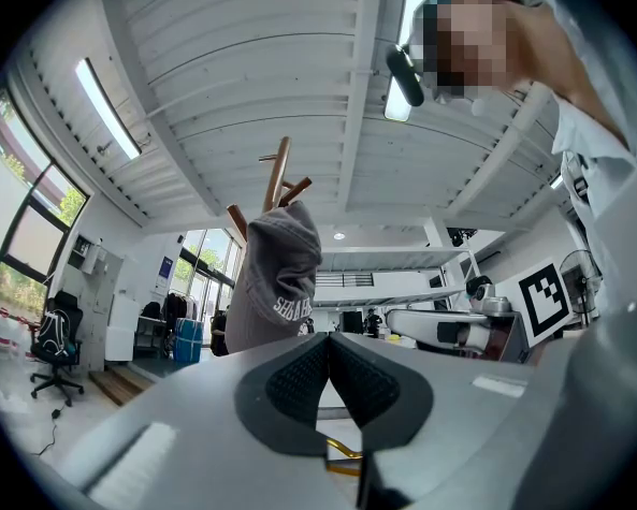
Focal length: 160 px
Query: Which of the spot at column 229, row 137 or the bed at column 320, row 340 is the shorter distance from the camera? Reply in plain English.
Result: I'd need a view that shows the bed, and this one doesn't.
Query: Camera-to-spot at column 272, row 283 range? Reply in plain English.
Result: I'd estimate 0.20 m.
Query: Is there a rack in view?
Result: Yes
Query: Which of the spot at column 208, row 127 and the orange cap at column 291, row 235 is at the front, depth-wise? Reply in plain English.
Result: I don't see any orange cap in this image.
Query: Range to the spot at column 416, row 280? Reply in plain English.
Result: About 4.54 m from the camera.
